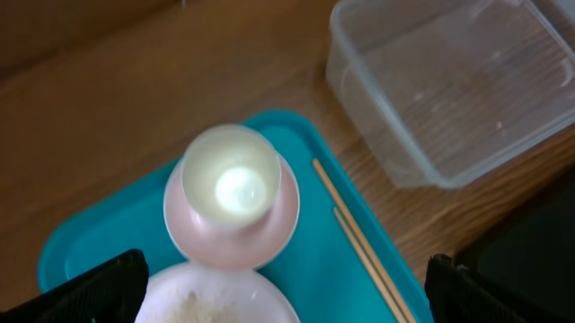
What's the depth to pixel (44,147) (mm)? The camera is 312 mm from pixel (44,147).
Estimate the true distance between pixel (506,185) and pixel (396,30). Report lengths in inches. Around 8.6 in.
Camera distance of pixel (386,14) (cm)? Depth: 29.9 cm.
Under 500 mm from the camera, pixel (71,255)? Yes
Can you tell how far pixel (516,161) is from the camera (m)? The camera is 0.332 m from pixel (516,161).
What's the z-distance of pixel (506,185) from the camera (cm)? Estimated at 32.5 cm.
